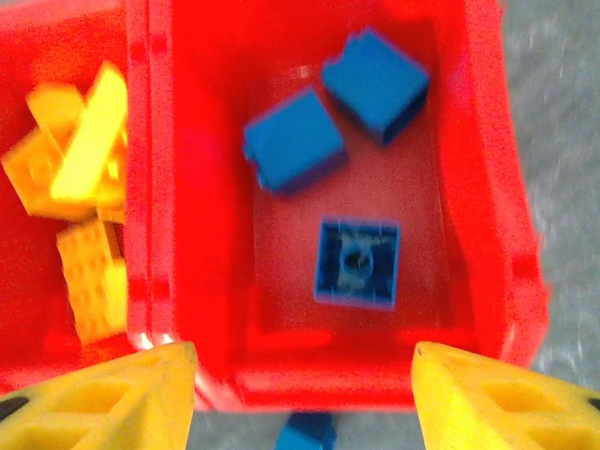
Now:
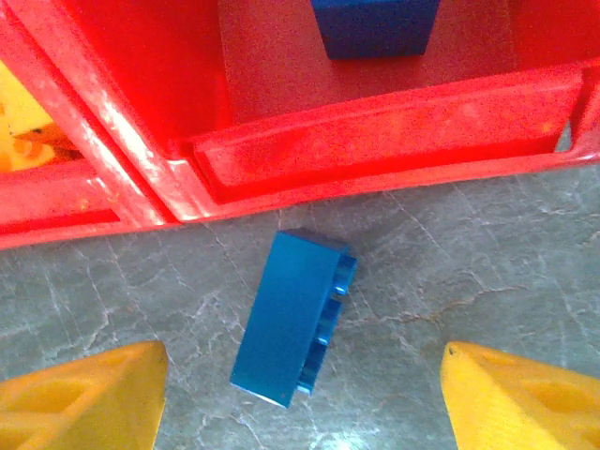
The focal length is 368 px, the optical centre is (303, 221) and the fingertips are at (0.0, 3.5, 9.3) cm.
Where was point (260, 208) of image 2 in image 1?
[274, 410]
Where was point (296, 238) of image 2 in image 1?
[296, 433]
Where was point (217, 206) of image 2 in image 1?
[245, 408]
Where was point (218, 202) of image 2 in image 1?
[246, 406]
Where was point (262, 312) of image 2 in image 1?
out of view
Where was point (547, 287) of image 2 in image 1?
out of view
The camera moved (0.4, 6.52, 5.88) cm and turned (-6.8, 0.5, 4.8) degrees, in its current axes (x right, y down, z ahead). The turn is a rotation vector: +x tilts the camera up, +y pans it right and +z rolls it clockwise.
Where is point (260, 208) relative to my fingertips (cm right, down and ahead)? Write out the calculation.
In image 1: (274, 410)
Lens distortion: small
With the camera's turn undone = (274, 410) rotated by (6.8, -0.5, -4.8) degrees = (286, 360)
Shift in y = 360 - 208 = 152 px
Pixels from centre = 360 - 221 = 139 px
Depth = (focal length · move down - pixels from centre · move ahead) / shift = (368 · 6.52 - 139 · 5.88) / 152 = (2399.36 - 817.32) / 152 = 1582.04 / 152 = 10.4 cm
Right of the camera = (x - centre x) · depth / focal length = (260 - 303) · 10.4 / 368 = -1.2 cm
Down from the camera = (y - centre y) · depth / focal length = (208 - 221) · 10.4 / 368 = -0.4 cm
Offset = (right, down, depth) - fingertips = (-1.2, -0.4, 10.4) - (0.0, 3.5, 9.3) = (-1.2, -3.9, 1.1) cm
Between the fingers? no
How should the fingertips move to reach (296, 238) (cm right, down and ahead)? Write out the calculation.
In image 1: (296, 433)
Lens distortion: small
With the camera's turn undone = (296, 433) rotated by (6.8, -0.5, -4.8) degrees = (308, 378)
Shift in y = 378 - 238 = 140 px
Pixels from centre = 378 - 221 = 157 px
Depth = (focal length · move down - pixels from centre · move ahead) / shift = (368 · 6.52 - 157 · 5.88) / 140 = (2399.36 - 923.16) / 140 = 1476.2 / 140 = 10.5 cm
Right of the camera = (x - centre x) · depth / focal length = (296 - 303) · 10.5 / 368 = -0.2 cm
Down from the camera = (y - centre y) · depth / focal length = (238 - 221) · 10.5 / 368 = 0.5 cm
Offset = (right, down, depth) - fingertips = (-0.2, 0.5, 10.5) - (0.0, 3.5, 9.3) = (-0.2, -3.0, 1.2) cm
Between the fingers? no
